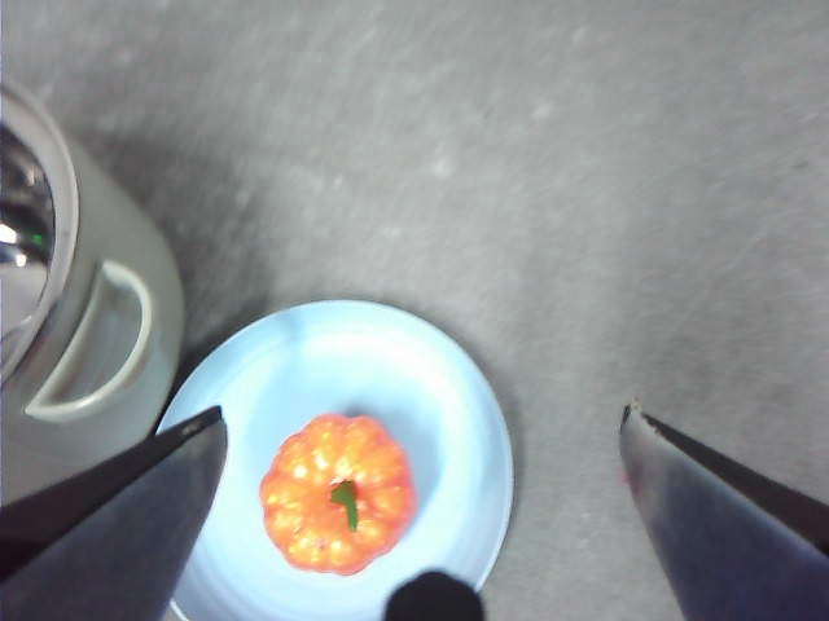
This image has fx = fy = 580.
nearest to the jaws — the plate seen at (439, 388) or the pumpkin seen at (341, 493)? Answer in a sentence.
Comparing the plate seen at (439, 388) with the pumpkin seen at (341, 493), the fingertips are nearer to the pumpkin.
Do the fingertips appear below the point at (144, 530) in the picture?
No.
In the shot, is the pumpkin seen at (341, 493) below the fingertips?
Yes.
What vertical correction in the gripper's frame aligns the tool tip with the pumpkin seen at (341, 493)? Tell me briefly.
You'd move 0.110 m down.
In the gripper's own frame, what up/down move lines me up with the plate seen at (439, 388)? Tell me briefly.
Move 0.100 m down.
